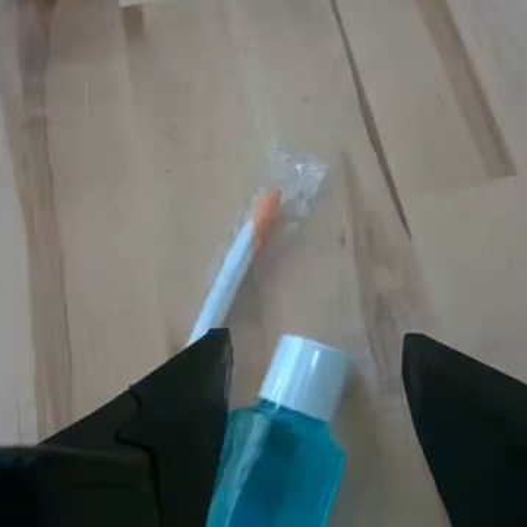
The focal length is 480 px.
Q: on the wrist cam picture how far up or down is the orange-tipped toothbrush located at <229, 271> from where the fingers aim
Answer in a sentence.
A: You need 2 millimetres up.
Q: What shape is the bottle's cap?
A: A short cylinder
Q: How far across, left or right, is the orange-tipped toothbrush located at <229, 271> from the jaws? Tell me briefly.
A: Should be 25 millimetres left.
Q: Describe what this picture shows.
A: Two black gripper fingers are near a white-capped bottle of blue liquid, with a thin white and orange item in clear wrapping lying beyond it on a wooden surface.
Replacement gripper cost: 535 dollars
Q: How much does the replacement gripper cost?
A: 535 dollars
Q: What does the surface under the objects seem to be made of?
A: It seems to be made of wood.
